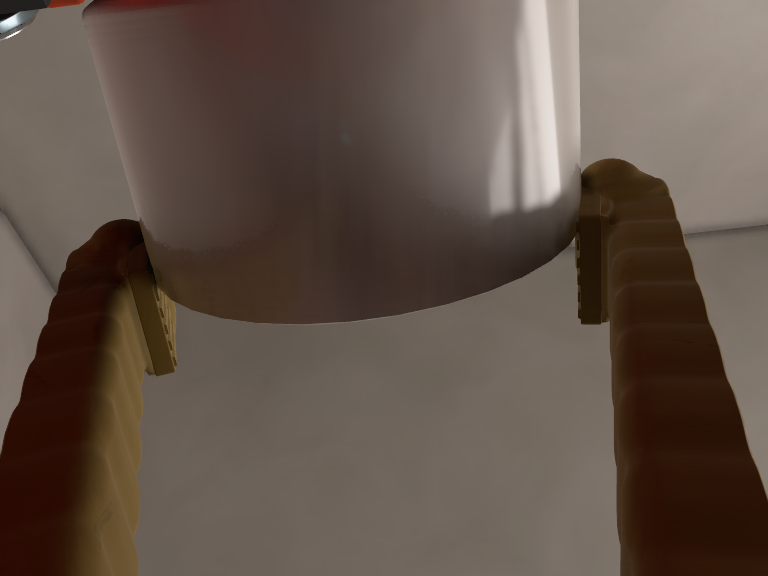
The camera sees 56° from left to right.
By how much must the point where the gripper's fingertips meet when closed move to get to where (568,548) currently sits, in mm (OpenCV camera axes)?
(402, 573, 1315)

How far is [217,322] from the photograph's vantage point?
210.7cm

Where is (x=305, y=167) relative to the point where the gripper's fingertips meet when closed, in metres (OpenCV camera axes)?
(-0.012, -0.013, -0.082)

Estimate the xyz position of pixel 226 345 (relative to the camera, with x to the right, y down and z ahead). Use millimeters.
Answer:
(-447, 163, 2043)

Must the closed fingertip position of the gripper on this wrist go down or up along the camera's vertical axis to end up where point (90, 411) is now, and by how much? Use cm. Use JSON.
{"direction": "down", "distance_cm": 3.5}

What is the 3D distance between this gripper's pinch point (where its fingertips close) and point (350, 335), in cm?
179.4

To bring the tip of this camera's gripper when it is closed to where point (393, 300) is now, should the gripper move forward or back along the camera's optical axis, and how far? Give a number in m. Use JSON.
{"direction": "back", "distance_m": 0.069}

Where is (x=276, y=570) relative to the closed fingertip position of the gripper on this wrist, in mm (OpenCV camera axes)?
(-232, 634, 1351)

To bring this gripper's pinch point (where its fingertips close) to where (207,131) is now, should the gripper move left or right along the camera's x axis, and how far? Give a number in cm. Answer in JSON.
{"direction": "left", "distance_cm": 3.3}

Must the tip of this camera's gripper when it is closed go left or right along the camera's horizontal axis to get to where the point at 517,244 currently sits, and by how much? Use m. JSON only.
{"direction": "right", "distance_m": 0.036}

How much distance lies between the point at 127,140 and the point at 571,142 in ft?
0.361

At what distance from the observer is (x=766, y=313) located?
1917mm

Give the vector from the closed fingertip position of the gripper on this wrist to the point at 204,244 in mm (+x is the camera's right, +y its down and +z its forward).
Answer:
(-37, 2, -65)

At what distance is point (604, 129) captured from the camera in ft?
6.098

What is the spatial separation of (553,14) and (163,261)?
11.2 cm

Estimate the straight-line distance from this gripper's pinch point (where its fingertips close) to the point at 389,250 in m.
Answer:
0.075

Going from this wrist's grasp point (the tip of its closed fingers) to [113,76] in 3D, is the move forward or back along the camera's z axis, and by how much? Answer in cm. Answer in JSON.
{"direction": "back", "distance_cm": 6.8}

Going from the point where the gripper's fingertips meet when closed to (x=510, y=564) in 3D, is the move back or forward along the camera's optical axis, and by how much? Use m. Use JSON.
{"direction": "forward", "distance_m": 1.305}

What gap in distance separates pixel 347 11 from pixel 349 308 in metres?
0.063

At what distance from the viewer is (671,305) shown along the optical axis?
0.140m
